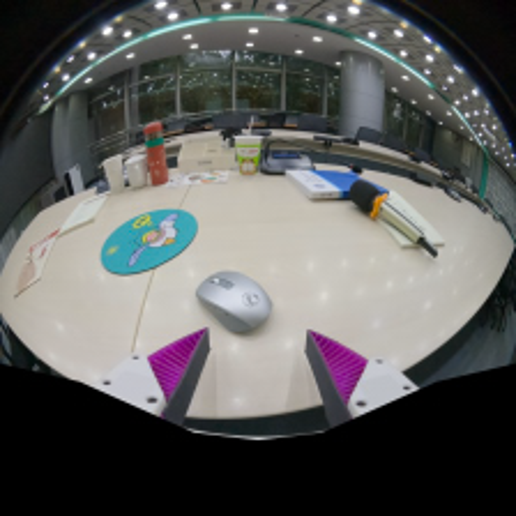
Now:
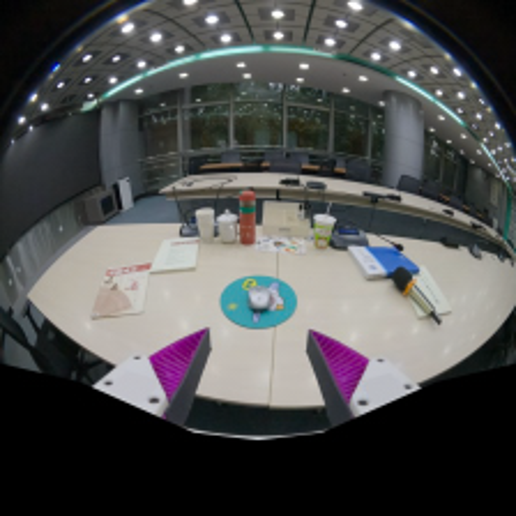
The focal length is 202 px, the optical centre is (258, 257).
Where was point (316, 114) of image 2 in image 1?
[269, 79]
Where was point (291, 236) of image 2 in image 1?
[213, 169]
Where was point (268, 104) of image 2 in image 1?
[218, 74]
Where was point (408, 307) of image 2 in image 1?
[382, 233]
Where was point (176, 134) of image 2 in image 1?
[123, 113]
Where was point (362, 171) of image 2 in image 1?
[316, 124]
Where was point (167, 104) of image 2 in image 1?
[115, 87]
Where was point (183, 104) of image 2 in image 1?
[130, 84]
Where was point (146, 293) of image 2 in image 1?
[48, 257]
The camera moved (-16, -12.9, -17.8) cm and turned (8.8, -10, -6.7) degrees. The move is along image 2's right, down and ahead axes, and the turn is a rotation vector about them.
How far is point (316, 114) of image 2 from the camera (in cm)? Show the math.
Match in image 1: (269, 79)
Lens distortion: too large to triangulate
Estimated depth: about 420.4 cm
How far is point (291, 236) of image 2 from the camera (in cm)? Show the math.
Match in image 1: (213, 169)
Lens distortion: too large to triangulate
Estimated depth: about 92.7 cm
